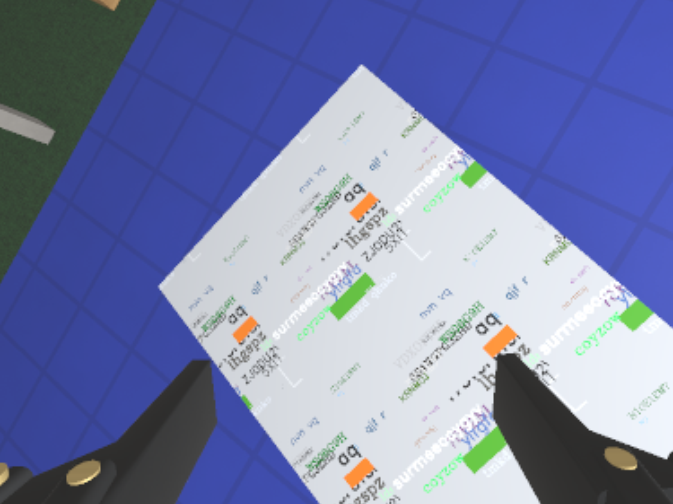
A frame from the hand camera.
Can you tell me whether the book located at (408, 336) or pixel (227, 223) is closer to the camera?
the book located at (408, 336)
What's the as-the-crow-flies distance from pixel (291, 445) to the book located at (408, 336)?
0.067m
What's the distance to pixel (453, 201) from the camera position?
0.148m
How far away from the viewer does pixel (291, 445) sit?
0.159m
